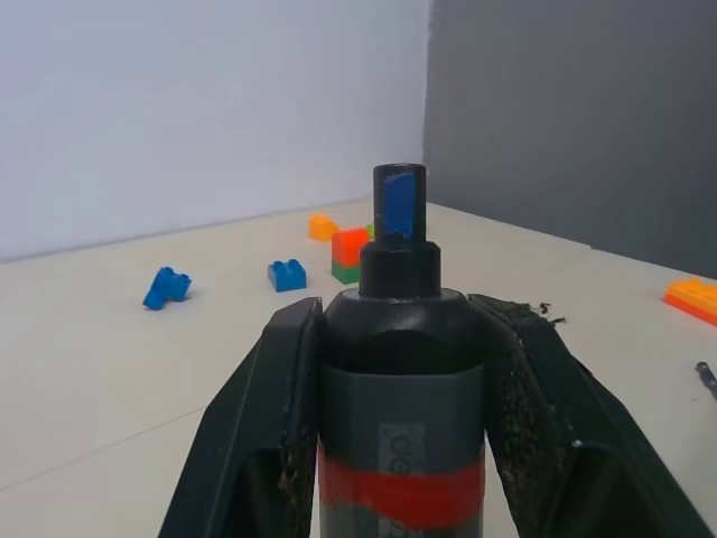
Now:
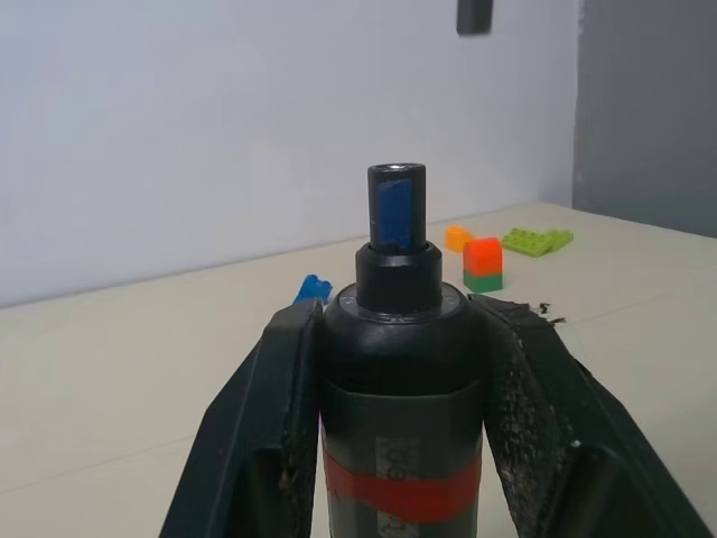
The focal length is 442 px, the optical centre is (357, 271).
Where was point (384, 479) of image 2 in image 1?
moved
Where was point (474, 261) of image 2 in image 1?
[343, 252]
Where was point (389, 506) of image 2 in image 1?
moved
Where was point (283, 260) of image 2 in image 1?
[126, 250]
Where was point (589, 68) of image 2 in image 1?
[436, 71]
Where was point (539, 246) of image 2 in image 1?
hidden
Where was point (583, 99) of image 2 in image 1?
[430, 99]
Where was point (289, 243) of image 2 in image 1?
[132, 231]
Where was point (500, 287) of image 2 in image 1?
hidden
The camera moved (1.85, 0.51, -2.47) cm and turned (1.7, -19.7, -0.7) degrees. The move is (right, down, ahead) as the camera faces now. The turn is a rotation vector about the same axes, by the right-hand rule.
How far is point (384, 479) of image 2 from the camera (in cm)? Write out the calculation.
Match in image 1: it moved, so can't triangulate
Depth ~ 8.1 cm
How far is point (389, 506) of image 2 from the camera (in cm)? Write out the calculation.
Match in image 1: it moved, so can't triangulate
Depth ~ 8.2 cm
